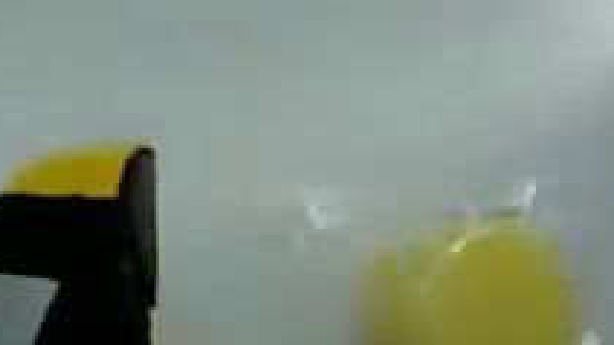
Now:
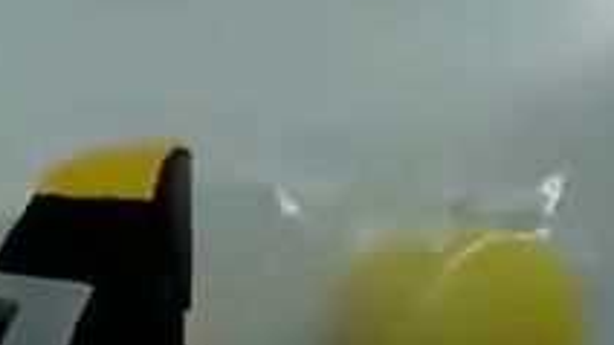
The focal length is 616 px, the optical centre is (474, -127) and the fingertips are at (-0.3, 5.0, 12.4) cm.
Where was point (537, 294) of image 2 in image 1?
[530, 272]
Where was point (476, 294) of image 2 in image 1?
[474, 276]
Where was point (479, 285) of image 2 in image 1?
[476, 269]
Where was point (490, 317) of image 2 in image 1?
[487, 288]
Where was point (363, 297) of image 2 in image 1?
[374, 287]
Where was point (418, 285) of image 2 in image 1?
[420, 273]
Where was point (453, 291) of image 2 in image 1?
[452, 275]
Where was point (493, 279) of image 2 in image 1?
[488, 263]
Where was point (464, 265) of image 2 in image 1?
[460, 253]
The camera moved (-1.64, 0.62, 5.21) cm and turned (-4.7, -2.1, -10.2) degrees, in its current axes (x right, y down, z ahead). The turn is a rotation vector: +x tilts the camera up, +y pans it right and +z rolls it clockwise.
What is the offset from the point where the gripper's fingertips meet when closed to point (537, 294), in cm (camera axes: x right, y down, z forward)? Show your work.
Match in image 1: (530, 272)
Lens distortion: large, but it has little effect on this depth
With the camera's turn undone = (530, 272) rotated by (4.7, 2.1, 10.2) degrees = (485, 210)
Disparity in y = 210 - 294 = -84 px
Pixels from centre = 210 - (-127) = 337 px
Depth = (focal length × move down - pixels from centre × move ahead) / disparity = (616 × 0.62 - 337 × 5.21) / (-84) = (381.92 - 1755.77) / (-84) = -1373.85 / (-84) = 16.4 cm
Right of the camera ≈ 2.0 cm
Down from the camera ≈ 13.6 cm
Offset = (right, down, depth) - fingertips = (2.0, 13.6, 16.4) - (-0.3, 5.0, 12.4) = (2.3, 8.6, 4.0) cm
Between the fingers? no
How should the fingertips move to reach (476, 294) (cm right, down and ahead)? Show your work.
Match in image 1: (474, 276)
Lens distortion: large, but it has little effect on this depth
With the camera's turn undone = (474, 276) rotated by (4.7, 2.1, 10.2) degrees = (432, 203)
Disparity in y = 203 - 294 = -91 px
Pixels from centre = 203 - (-127) = 330 px
Depth = (focal length × move down - pixels from centre × move ahead) / disparity = (616 × 0.62 - 330 × 5.21) / (-91) = (381.92 - 1719.3) / (-91) = -1337.38 / (-91) = 14.7 cm
Right of the camera ≈ 0.0 cm
Down from the camera ≈ 12.1 cm
Offset = (right, down, depth) - fingertips = (0.0, 12.1, 14.7) - (-0.3, 5.0, 12.4) = (0.3, 7.1, 2.3) cm
Between the fingers? no
